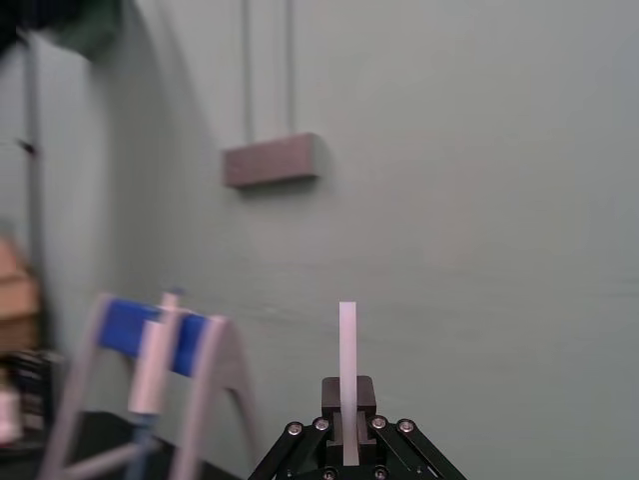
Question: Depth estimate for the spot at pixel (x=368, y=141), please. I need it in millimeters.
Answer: Close to 743 mm.

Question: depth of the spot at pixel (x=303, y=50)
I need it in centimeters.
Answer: Somewhere near 82.8 cm.

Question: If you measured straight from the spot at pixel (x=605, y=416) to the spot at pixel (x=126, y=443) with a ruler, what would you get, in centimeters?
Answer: Best guess: 76.4 cm.

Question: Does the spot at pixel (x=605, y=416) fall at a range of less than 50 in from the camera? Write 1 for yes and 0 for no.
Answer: 1

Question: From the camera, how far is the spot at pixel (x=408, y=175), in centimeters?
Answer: Estimated at 69.9 cm.

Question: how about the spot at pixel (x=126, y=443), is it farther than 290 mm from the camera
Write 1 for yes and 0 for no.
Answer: 1

